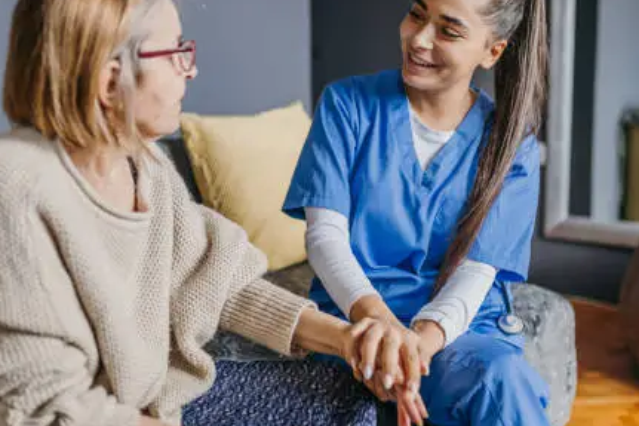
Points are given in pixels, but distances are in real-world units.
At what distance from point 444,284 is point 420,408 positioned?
31 centimetres

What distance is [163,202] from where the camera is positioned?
45.4 inches

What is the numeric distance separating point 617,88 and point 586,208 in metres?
0.44

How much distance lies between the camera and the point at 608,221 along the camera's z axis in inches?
121

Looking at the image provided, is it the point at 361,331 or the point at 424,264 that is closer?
the point at 361,331

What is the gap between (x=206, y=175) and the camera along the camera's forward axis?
2.21 metres

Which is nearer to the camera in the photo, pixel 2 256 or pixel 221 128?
pixel 2 256

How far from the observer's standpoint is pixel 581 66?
3065 millimetres

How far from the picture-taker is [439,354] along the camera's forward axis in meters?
1.37

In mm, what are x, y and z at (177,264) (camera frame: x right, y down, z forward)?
(-193, 70, 1179)

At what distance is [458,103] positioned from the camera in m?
1.60

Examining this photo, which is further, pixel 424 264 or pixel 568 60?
pixel 568 60

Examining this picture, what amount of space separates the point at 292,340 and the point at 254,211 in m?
0.99

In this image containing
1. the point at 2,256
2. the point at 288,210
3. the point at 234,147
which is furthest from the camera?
the point at 234,147

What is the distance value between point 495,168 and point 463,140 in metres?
0.08

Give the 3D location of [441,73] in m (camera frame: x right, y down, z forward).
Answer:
(0.21, -0.24, 1.53)

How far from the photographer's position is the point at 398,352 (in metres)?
1.23

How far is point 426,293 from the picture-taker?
1528mm

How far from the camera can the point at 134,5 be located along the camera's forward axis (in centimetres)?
98

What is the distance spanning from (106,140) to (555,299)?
1364 mm

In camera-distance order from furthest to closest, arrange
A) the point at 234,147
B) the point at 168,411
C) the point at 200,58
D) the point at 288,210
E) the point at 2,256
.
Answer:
the point at 200,58, the point at 234,147, the point at 288,210, the point at 168,411, the point at 2,256

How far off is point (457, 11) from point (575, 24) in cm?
172

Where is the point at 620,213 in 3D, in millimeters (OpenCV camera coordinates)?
(1039, 0, 3044)
